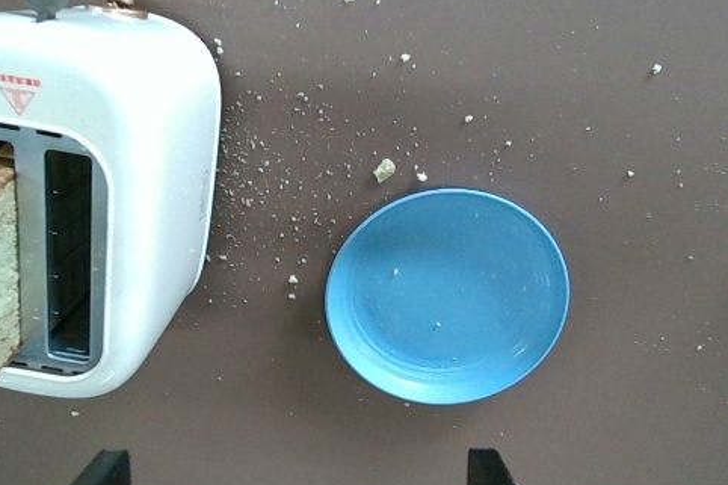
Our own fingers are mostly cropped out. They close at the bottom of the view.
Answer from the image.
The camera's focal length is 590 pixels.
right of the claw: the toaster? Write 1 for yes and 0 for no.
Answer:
0
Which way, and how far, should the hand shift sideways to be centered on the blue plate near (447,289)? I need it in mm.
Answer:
Right by 103 mm.
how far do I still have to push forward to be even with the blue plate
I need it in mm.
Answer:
329 mm.
